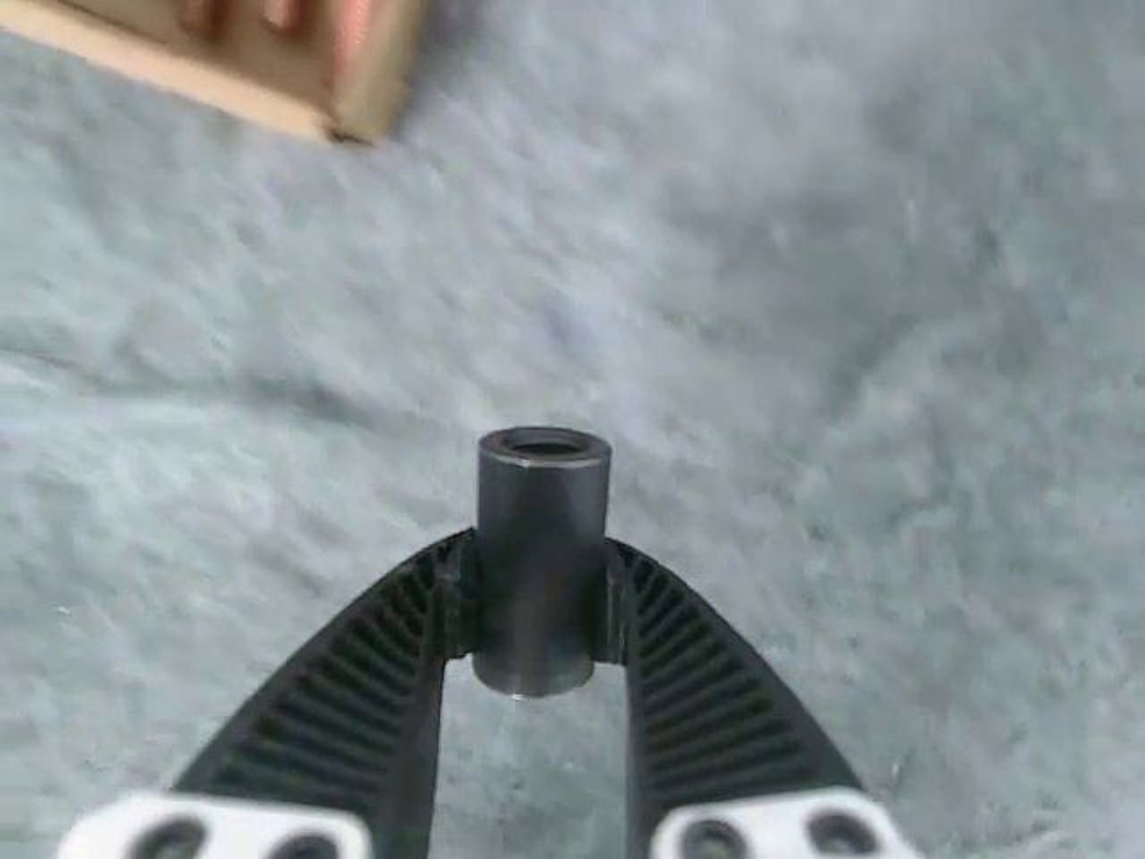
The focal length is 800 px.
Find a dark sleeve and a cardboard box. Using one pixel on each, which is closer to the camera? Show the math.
Dark sleeve: pixel (542, 519), depth ≈ 11.1 cm
Cardboard box: pixel (369, 79), depth ≈ 16.5 cm
Compare the depths: 11.1 < 16.5
Closer to the camera: dark sleeve
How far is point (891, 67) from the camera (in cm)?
17.9
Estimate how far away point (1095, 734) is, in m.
0.22
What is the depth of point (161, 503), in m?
0.20
